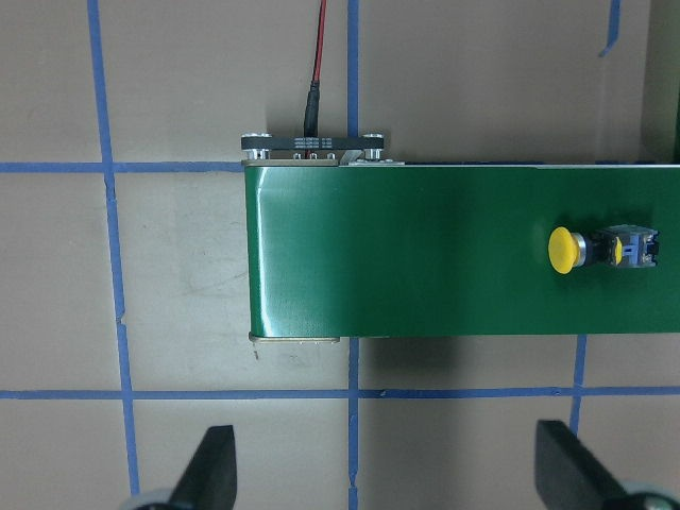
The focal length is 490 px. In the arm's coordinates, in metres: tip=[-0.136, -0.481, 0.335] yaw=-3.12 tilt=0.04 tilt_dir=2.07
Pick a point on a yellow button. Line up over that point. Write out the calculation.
Yellow button: pixel (563, 247)
Spot straight below the gripper: (353, 277)
Offset right in the image ≈ 0.175 m
Offset up in the image ≈ 0.025 m
Image right, in the arm's axes = (cos(yaw), sin(yaw)) = (cos(-3.12), sin(-3.12)) = (-1.000, -0.022)
Image up, in the arm's axes = (-sin(yaw), cos(yaw)) = (0.022, -1.000)
Move = offset right × image right + offset up × image up = 0.175 × (-1.000, -0.022) + 0.025 × (0.022, -1.000) = (-0.174, -0.029) m
Goal = tip + move = (-0.136, -0.481) + (-0.174, -0.029) = (-0.310, -0.510) m
Length of the move = √((-0.174)² + (-0.029)²) = 0.176 m
Already lined up (within 0.02 m)? 0.176 ≥ 0.02, so no
